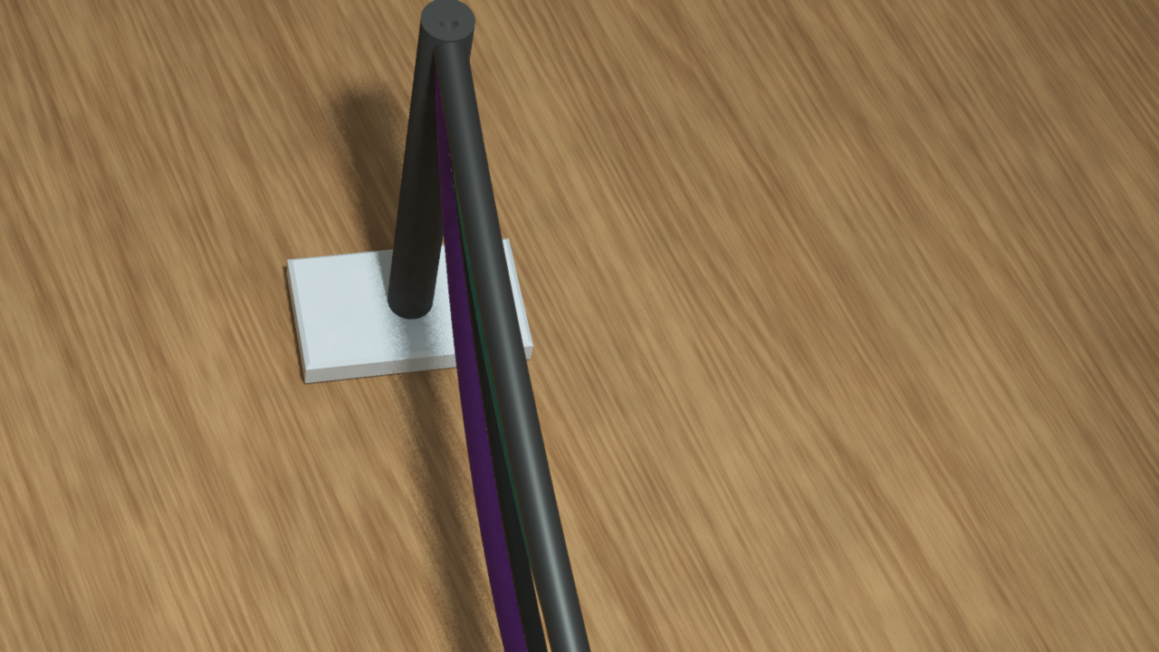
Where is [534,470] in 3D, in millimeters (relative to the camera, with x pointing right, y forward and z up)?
(-15, 755, -48)

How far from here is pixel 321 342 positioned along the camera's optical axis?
966 mm

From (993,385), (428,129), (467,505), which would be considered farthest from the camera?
(993,385)

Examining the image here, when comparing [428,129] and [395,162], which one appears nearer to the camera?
[428,129]

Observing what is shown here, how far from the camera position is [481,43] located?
1085mm

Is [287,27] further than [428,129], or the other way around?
[287,27]

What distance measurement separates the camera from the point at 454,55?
2.691 ft

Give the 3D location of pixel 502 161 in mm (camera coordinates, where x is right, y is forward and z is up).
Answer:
(-36, 1049, 76)

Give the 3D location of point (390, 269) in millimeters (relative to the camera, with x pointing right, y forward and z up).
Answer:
(-80, 963, 24)

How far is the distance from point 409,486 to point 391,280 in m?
0.09

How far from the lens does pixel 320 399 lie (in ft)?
3.18

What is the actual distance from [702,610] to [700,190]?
216 millimetres

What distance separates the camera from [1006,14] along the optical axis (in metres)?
1.14

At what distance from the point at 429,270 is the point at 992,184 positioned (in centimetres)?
29.6

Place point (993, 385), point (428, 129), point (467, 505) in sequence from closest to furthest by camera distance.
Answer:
point (428, 129) < point (467, 505) < point (993, 385)

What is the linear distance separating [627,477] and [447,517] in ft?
0.26

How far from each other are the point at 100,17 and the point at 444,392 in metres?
0.26

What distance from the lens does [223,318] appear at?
983mm

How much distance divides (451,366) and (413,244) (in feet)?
0.24

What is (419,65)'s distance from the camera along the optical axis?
2.756 feet

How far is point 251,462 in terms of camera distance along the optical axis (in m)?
0.95

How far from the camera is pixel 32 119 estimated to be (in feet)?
3.37
